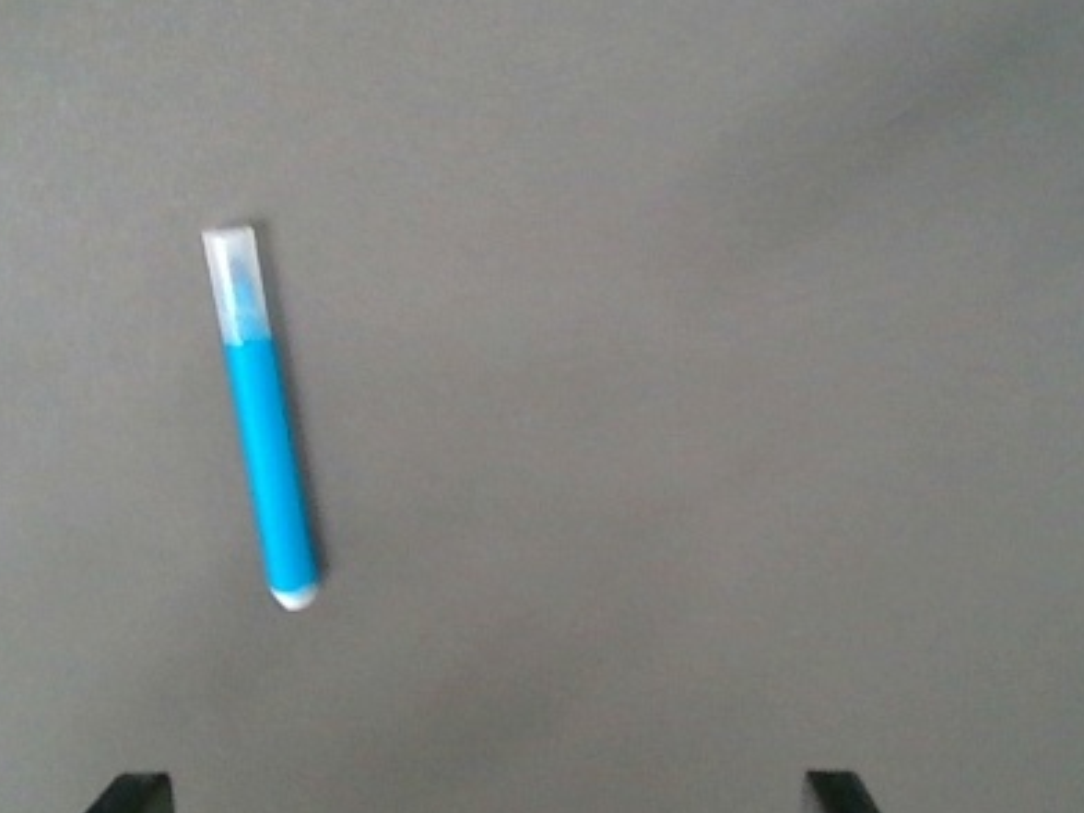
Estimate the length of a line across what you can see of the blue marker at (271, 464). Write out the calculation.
Real size ≈ 13.5 cm
Edges: (228, 231), (298, 609)
Apparent size = √((298 − 228)² + (609 − 231)²) = 384 px
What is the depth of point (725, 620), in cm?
40.4
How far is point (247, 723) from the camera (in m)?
0.406
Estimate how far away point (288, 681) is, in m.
0.400
